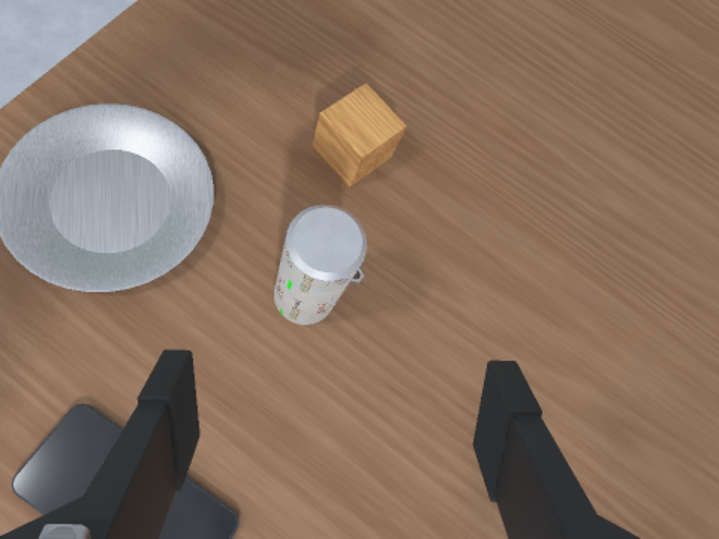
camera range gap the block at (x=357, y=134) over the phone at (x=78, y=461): 3 inches.
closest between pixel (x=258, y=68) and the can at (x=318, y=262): The can at (x=318, y=262).
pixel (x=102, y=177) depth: 18 inches.
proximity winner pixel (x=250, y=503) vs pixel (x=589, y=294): Pixel (x=250, y=503).
